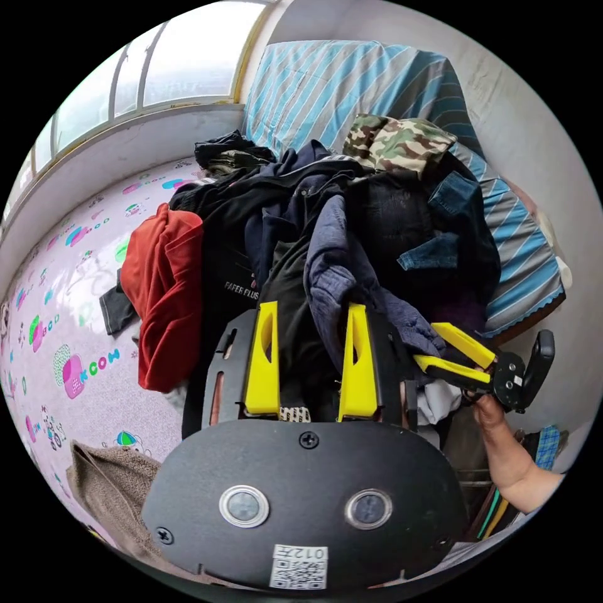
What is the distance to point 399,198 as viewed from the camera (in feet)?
1.105

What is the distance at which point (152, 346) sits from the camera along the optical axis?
0.786ft

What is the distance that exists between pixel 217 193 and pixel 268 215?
174mm

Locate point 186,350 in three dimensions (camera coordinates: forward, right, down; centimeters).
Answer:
(28.7, -23.0, 8.5)

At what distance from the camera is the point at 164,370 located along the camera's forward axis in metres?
0.254

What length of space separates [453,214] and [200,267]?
0.564 m

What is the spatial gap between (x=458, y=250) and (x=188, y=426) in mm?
758

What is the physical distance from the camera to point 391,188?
345mm

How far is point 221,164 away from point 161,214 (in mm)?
622

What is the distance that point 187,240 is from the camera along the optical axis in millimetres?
257

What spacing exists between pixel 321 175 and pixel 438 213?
30.4 centimetres

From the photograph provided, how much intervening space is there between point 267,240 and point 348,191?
22.3 centimetres

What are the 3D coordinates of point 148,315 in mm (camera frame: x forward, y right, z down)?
(237, -278, 15)

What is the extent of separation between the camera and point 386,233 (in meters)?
0.346

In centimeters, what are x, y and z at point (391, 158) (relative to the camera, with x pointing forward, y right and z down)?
(34.2, 23.1, -39.8)

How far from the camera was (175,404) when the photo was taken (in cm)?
30.4

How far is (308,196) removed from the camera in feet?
1.112

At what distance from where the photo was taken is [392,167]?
0.340 meters
